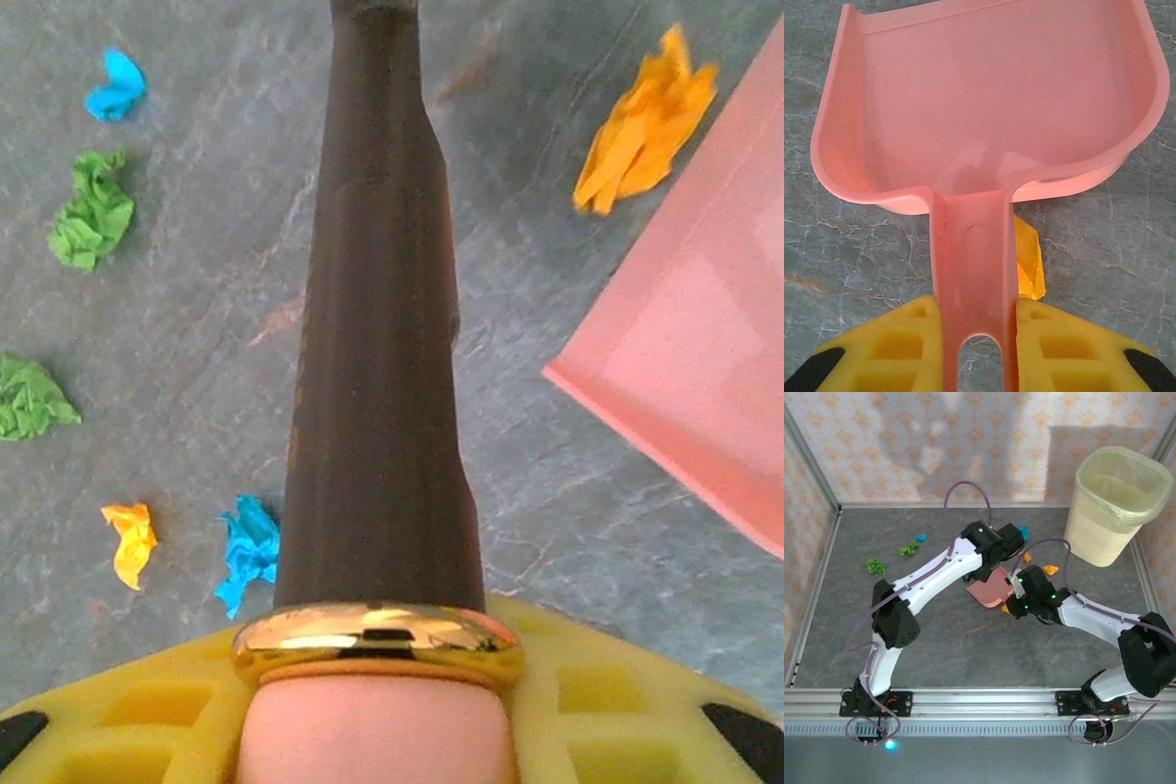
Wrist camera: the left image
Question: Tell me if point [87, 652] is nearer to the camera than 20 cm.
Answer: No

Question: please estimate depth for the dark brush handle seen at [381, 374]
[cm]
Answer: 7.8 cm

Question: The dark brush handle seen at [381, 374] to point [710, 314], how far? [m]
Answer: 0.188 m

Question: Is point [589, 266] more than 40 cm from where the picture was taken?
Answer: No

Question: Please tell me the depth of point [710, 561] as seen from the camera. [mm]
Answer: 241 mm

